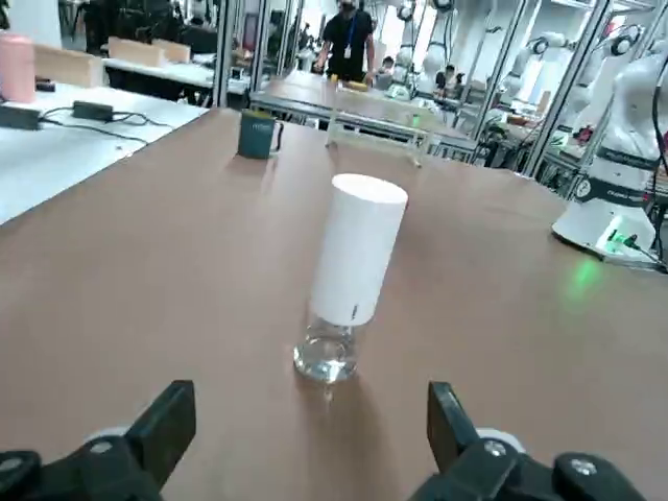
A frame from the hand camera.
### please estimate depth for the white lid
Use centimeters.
31.2 centimetres

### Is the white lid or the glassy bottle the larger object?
the glassy bottle

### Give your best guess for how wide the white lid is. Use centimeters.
5.5 centimetres

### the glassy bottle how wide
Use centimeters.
5.6 centimetres

